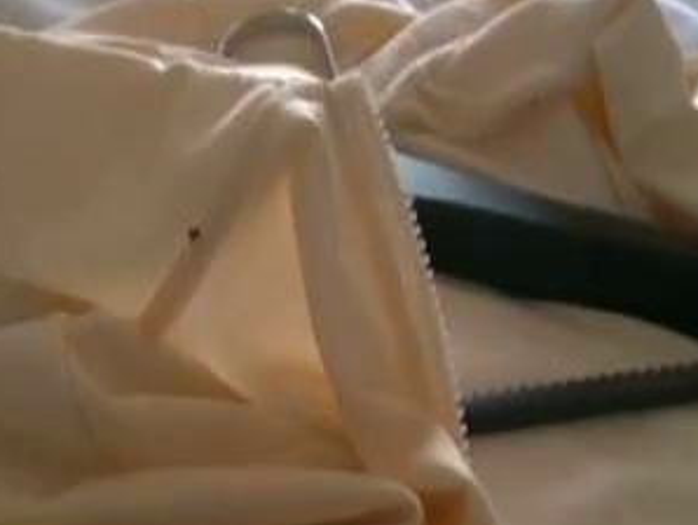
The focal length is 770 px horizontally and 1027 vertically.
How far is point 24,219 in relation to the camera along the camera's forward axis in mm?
226

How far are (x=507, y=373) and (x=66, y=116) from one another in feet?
0.522

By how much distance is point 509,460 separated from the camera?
24.8 cm

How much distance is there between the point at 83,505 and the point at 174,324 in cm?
4.8

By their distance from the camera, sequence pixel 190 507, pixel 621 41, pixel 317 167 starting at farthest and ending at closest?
pixel 621 41, pixel 317 167, pixel 190 507

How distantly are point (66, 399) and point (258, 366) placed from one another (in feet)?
0.184

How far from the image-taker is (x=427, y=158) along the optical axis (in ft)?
1.107

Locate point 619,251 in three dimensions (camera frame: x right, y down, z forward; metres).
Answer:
(0.099, -0.002, 0.298)

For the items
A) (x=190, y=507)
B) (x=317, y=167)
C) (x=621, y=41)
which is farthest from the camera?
(x=621, y=41)

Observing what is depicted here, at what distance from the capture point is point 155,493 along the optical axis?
0.626ft

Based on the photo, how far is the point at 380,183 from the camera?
0.227 m

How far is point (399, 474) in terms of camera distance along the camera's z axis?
204mm

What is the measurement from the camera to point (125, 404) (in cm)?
20.0

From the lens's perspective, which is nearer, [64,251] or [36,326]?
[36,326]

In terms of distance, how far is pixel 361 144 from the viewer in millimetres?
228

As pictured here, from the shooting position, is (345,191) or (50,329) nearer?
(50,329)

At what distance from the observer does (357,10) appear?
0.387 m

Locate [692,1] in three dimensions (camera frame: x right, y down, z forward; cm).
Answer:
(18.7, -10.6, 46.0)

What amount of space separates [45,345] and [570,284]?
0.640 ft

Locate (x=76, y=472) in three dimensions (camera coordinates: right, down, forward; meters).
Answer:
(-0.074, 0.042, 0.195)

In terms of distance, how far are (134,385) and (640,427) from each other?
0.170 m

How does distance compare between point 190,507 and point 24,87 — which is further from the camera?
point 24,87
